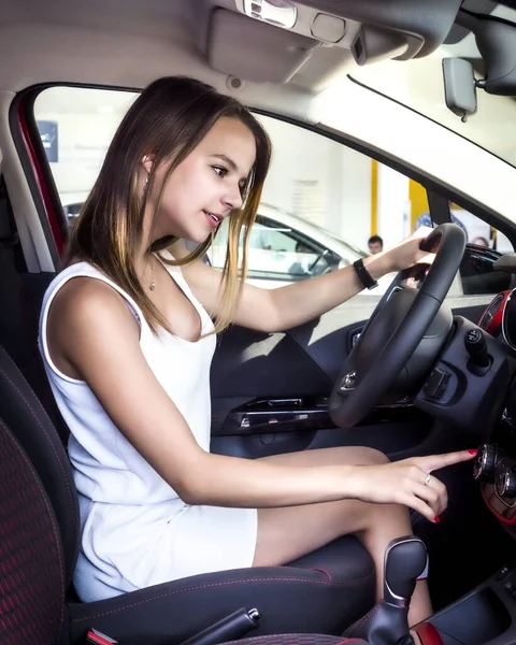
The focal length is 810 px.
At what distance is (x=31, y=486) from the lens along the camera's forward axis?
106 cm

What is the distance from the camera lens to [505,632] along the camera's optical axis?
3.73ft

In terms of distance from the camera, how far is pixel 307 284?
1.75 meters

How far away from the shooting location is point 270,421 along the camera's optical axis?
195 centimetres

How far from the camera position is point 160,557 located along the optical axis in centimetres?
121

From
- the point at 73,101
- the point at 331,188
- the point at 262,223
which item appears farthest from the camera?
the point at 331,188

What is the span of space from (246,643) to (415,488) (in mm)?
298

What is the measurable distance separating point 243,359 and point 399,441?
41cm

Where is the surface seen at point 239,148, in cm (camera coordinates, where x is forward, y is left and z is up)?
(134, 3, 29)

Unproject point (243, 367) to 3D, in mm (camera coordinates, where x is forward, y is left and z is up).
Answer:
(1957, 35, -107)

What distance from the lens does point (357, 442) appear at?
6.23 feet

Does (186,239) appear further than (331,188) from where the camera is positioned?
No

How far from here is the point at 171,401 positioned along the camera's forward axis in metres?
1.13

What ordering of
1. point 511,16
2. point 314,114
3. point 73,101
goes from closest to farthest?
point 511,16 → point 314,114 → point 73,101

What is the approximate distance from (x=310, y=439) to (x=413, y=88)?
84 cm

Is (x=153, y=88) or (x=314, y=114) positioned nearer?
(x=153, y=88)

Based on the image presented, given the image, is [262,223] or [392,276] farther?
[262,223]

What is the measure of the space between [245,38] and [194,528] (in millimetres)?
893

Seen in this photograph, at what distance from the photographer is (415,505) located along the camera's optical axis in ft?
3.35

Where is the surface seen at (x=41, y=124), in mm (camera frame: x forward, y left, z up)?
(1984, 528, 483)

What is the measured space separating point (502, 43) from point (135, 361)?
701 millimetres

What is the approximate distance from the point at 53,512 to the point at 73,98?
124 centimetres

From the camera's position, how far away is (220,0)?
139cm
